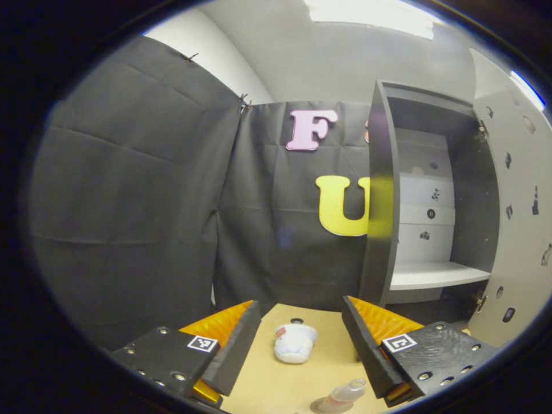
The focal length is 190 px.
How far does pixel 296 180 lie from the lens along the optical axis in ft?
3.17

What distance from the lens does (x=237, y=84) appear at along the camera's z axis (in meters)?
1.60

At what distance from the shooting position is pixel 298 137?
1012 millimetres

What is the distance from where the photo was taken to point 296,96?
8.106ft

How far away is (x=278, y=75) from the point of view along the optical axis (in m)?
1.98

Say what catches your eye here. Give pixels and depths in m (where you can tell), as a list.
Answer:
- clear bottle [342, 395]
- white coaster [294, 342]: 0.401 m
- grey cabinet [379, 195]: 0.478 m

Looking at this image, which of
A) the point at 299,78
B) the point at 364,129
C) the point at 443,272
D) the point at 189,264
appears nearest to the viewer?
the point at 443,272

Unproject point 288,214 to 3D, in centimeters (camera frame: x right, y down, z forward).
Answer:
(6.3, 4.6, 94.5)

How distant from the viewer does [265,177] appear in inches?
40.26

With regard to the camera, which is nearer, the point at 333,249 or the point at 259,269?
the point at 333,249

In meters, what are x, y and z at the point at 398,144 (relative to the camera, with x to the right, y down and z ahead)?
(0.527, -0.323, 0.635)

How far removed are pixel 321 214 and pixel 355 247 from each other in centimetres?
25.4

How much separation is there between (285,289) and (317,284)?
0.18 metres

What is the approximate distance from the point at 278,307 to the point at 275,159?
914mm

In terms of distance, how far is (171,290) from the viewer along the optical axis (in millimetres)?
668

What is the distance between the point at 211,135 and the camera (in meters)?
0.94

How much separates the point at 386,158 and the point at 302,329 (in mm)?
646

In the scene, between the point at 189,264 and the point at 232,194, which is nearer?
the point at 189,264
